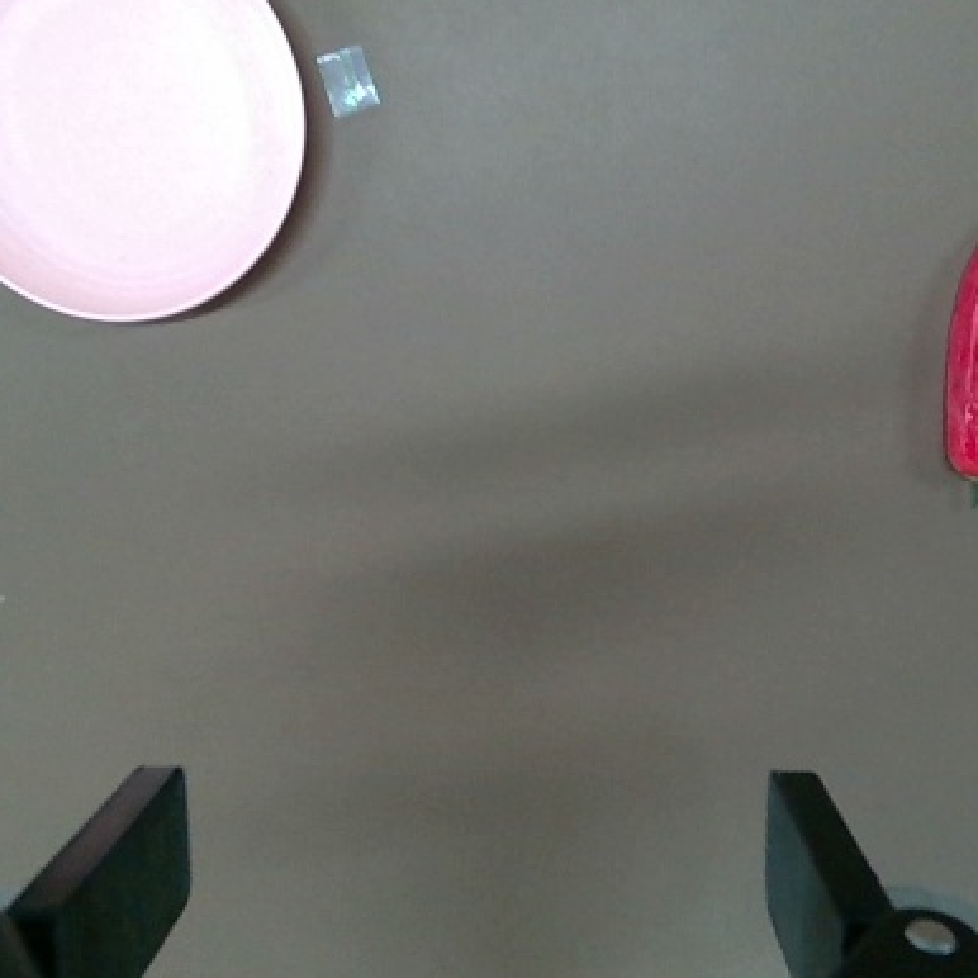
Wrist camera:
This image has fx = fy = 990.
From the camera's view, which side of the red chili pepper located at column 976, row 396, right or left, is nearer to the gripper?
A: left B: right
A
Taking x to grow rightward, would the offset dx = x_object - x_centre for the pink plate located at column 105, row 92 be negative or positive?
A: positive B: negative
B
